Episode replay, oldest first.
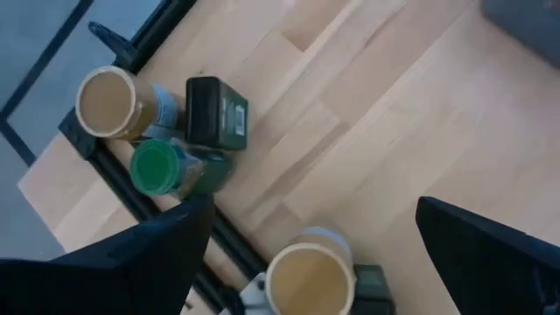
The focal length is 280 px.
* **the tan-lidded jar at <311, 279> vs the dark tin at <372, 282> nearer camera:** tan-lidded jar
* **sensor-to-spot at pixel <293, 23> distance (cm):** 31.6
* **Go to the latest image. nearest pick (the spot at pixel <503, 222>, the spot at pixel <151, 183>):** spot at pixel <151, 183>
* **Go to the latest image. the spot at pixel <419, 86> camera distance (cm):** 28.5
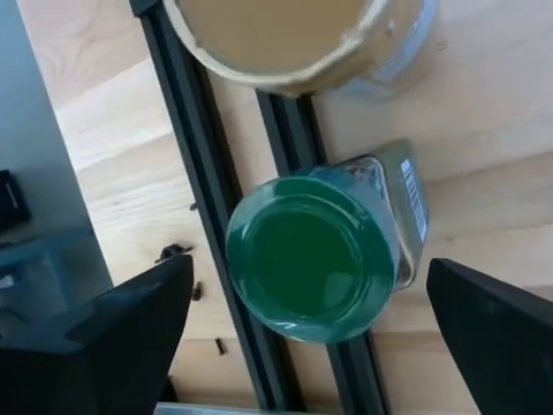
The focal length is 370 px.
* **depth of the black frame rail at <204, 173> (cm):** 21.9
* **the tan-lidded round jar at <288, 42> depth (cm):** 8.4
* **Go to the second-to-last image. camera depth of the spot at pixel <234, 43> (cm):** 33.0
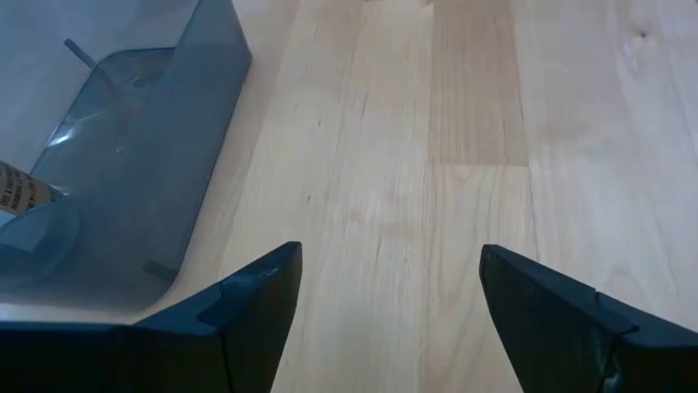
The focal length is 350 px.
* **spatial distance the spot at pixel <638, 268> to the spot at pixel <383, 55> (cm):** 16.8
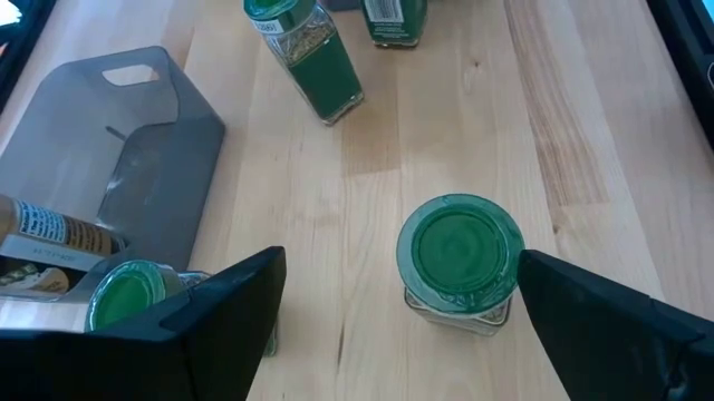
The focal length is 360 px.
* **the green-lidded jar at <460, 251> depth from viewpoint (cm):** 12.5
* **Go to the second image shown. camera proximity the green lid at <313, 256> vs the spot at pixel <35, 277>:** green lid at <313, 256>
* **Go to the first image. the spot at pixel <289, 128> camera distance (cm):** 31.3
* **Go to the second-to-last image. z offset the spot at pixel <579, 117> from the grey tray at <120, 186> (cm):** 4.5
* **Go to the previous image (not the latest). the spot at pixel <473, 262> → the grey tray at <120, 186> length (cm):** 14.2
